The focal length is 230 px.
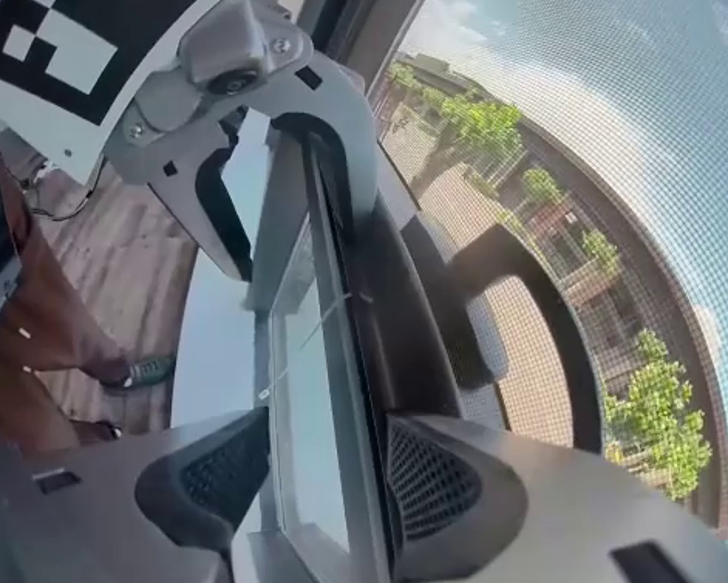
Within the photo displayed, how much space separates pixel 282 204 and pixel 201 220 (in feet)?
1.625

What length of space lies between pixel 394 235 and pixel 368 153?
0.149 ft

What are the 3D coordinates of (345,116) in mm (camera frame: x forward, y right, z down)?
(84, -5, -72)

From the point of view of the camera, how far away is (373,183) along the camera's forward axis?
112mm

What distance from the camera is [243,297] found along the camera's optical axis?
954 mm

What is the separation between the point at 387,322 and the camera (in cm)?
11.8

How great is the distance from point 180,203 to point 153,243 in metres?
1.373

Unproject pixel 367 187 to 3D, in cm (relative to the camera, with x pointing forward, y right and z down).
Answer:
(11.3, 0.3, -5.2)

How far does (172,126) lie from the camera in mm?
59

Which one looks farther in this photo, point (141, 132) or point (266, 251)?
point (266, 251)

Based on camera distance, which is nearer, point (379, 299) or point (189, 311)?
point (379, 299)

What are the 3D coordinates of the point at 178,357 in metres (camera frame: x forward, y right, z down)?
(0.702, -0.702, 0.258)

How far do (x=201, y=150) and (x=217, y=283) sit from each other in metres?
1.048

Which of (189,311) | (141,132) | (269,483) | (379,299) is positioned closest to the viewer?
(141,132)

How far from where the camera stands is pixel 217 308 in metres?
0.874

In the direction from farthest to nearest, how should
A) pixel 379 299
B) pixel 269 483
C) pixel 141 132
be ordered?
pixel 269 483 → pixel 379 299 → pixel 141 132

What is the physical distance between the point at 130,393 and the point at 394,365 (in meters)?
1.087

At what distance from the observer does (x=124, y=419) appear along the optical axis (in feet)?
1.729

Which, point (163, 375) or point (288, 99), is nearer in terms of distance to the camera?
point (288, 99)

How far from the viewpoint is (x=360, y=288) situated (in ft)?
0.417

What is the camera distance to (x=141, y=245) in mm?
907

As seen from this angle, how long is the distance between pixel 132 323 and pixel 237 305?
50.3cm

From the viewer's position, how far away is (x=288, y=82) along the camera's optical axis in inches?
2.64
